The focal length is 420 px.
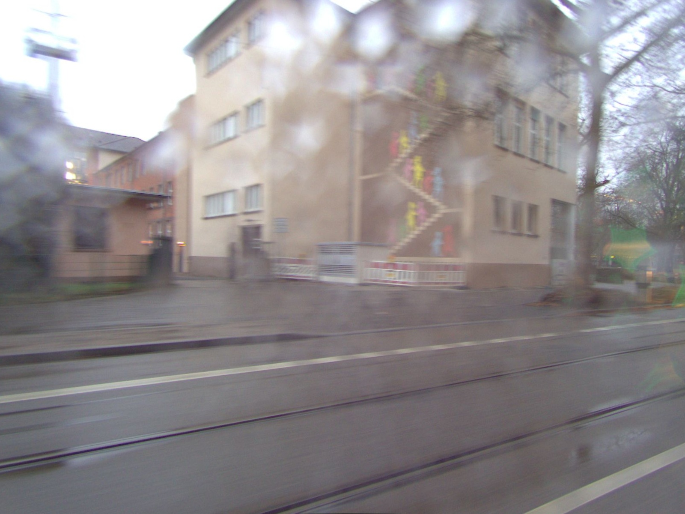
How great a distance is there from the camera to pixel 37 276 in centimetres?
1148

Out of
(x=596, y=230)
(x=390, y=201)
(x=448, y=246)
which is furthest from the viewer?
(x=390, y=201)

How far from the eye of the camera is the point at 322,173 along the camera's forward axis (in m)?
22.5

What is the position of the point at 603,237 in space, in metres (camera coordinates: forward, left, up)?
(12.73, -8.00, 0.59)

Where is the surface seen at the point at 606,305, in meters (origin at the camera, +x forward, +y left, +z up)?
(12.98, -8.24, -1.45)

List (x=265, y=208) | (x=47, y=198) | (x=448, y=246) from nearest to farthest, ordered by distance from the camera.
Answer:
(x=47, y=198)
(x=448, y=246)
(x=265, y=208)

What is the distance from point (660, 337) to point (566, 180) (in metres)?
19.3

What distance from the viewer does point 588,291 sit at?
1295 centimetres

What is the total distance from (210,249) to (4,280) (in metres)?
13.9

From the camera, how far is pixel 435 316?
684 inches

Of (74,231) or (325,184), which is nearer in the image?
(74,231)

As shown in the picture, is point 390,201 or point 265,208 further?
point 390,201

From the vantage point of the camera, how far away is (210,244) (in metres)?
24.8

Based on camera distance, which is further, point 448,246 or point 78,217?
point 448,246

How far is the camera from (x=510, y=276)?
20413 mm

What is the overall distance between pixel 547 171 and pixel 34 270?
75.9ft

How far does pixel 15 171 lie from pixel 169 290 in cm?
521

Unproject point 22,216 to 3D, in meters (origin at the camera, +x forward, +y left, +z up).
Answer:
(10.82, 8.06, 0.98)

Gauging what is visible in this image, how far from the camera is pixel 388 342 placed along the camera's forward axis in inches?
675

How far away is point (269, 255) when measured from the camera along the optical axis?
2002 centimetres

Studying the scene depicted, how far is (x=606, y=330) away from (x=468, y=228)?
31.2ft

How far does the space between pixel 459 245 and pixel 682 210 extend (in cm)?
3785

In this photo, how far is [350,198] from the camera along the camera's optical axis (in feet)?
77.3
